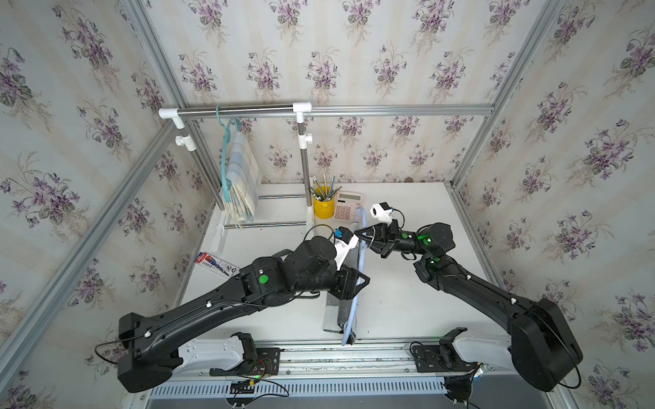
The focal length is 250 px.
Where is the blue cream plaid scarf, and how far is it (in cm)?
(244, 180), 84.9 cm
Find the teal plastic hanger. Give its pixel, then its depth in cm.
(228, 183), 77.5 cm
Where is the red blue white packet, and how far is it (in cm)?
(207, 261), 94.7 cm
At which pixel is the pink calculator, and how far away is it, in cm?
(346, 203), 112.5 cm
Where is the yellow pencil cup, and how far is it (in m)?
(322, 210), 1.035 m
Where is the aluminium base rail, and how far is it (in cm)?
(347, 367), 73.6 cm
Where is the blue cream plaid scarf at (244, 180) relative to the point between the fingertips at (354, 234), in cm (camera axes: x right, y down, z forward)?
-35.5, -16.1, 21.0
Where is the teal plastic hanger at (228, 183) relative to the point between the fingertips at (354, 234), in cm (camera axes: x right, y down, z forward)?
-38.0, -14.3, 13.6
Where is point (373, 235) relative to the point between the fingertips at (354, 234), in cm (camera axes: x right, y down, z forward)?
5.4, 0.5, 3.1
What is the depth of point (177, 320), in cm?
40.0
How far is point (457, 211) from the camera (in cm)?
114.1
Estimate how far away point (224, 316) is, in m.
0.41
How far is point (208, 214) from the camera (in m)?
1.16
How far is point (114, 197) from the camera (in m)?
0.65
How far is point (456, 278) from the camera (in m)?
0.56
